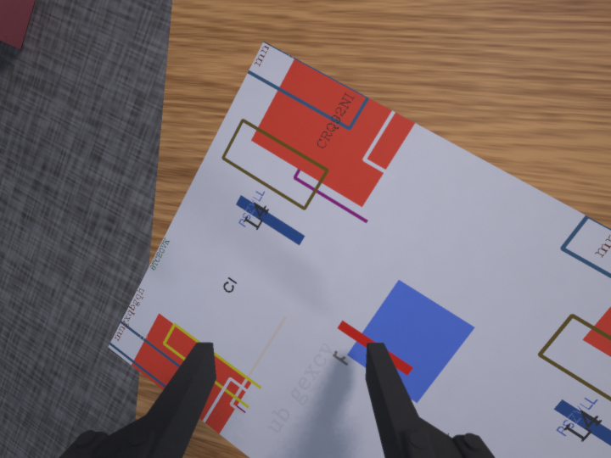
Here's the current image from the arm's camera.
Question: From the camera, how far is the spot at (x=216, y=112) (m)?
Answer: Maybe 0.164 m.

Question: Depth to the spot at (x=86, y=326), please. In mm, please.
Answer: About 194 mm from the camera.

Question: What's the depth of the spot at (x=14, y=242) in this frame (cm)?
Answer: The spot at (x=14, y=242) sits about 20.2 cm away.

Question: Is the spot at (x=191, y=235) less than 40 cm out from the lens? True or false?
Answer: True.

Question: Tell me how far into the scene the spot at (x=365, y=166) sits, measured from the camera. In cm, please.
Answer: Roughly 15.0 cm.

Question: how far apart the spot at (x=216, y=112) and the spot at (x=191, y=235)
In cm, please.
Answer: ~7.2 cm

